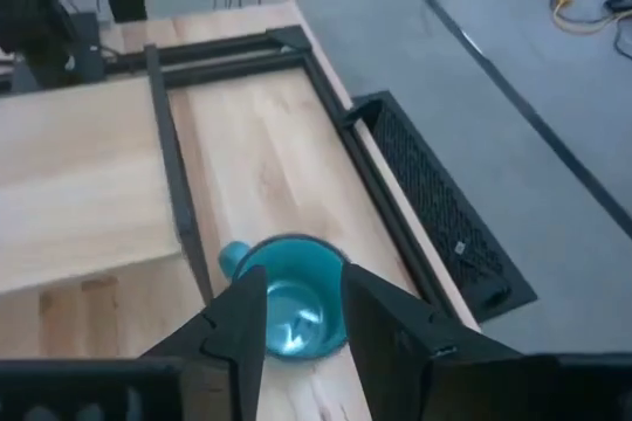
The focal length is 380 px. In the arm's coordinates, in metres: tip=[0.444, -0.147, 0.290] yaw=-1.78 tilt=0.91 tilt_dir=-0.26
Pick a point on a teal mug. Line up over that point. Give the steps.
Teal mug: pixel (303, 262)
Spot straight below the gripper: (257, 394)
Error right in the picture ~ 0.042 m
Error up in the picture ~ 0.112 m
Picture right, in the arm's axes = (cos(yaw), sin(yaw)) = (cos(-1.78), sin(-1.78)) = (-0.208, -0.978)
Picture up, in the arm's axes = (-sin(yaw), cos(yaw)) = (0.978, -0.208)
Move = error right * picture right + error up * picture up = 0.042 * (-0.208, -0.978) + 0.112 * (0.978, -0.208) = (0.101, -0.064) m
Goal = tip + move = (0.444, -0.147) + (0.101, -0.064) = (0.545, -0.211) m
Length of the move = sqrt(0.101**2 + (-0.064)**2) = 0.120 m
Lined up to begin with (within 0.02 m)? 0.120 >= 0.02, so no
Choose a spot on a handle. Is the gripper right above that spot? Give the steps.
Handle: pixel (231, 249)
Spot straight below the gripper: (257, 394)
Error right in the picture ~ -0.032 m
Error up in the picture ~ 0.140 m
Picture right, in the arm's axes = (cos(yaw), sin(yaw)) = (cos(-1.78), sin(-1.78)) = (-0.208, -0.978)
Picture up, in the arm's axes = (-sin(yaw), cos(yaw)) = (0.978, -0.208)
Move = error right * picture right + error up * picture up = -0.032 * (-0.208, -0.978) + 0.140 * (0.978, -0.208) = (0.144, 0.002) m
Goal = tip + move = (0.444, -0.147) + (0.144, 0.002) = (0.588, -0.145) m
Length of the move = sqrt(0.144**2 + 0.002**2) = 0.144 m
Lined up (within 0.02 m)? 0.144 >= 0.02, so no
